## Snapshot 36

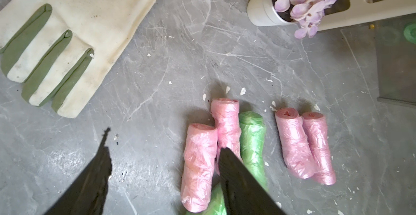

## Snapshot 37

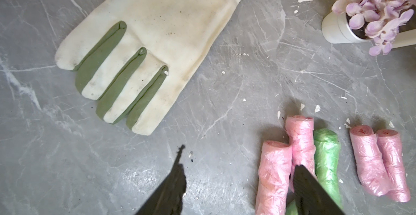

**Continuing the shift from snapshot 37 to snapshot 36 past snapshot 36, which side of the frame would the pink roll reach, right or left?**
Left

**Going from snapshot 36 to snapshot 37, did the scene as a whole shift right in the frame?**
Yes

